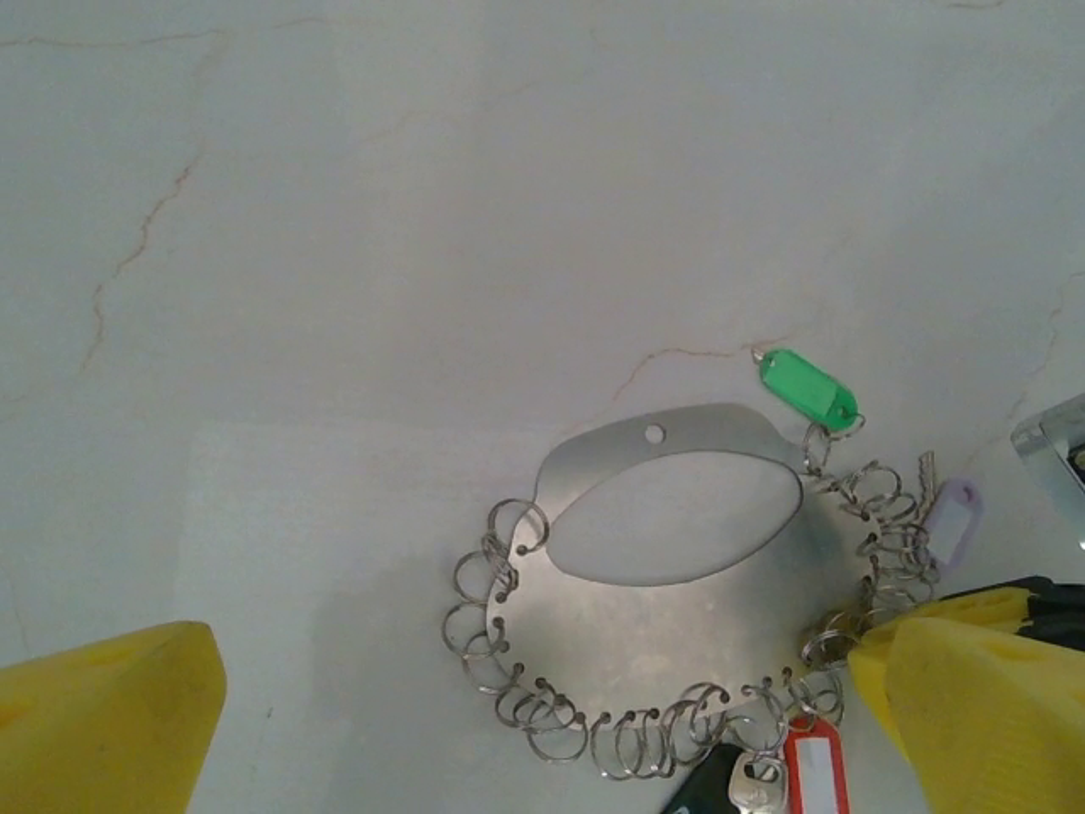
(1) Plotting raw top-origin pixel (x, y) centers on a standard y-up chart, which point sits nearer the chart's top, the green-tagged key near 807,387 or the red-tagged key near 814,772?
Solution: The red-tagged key.
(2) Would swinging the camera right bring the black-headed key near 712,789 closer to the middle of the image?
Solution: Yes.
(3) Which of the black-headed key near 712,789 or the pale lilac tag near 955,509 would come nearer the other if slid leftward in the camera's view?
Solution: The pale lilac tag.
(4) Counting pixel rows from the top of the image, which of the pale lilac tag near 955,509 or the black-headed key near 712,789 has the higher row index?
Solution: The black-headed key.
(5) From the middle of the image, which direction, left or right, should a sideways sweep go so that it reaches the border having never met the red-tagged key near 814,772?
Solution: Left.
